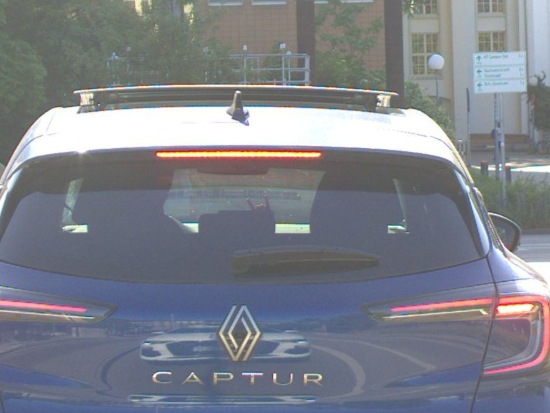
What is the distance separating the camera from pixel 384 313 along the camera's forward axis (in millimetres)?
4951

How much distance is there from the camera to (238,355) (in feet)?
15.8

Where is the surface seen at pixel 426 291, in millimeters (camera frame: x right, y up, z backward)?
(353, -196, -4970)

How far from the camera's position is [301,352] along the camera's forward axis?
4.86m

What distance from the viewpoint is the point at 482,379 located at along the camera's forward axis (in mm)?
4953

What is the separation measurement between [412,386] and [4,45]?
4954cm

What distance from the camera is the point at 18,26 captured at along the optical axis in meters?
63.6

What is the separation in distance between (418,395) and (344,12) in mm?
62539

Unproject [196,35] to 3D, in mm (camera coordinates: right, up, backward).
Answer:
(-1511, 3247, -41038)

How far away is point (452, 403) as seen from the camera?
195 inches

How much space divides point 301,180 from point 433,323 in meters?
0.52

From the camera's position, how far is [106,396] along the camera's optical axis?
16.1 feet

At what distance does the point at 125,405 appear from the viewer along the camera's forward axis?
491cm

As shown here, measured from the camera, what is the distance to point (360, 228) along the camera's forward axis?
5.11 m

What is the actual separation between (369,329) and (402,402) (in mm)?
183

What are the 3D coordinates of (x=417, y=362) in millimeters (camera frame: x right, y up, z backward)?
(328, -354, -4908)
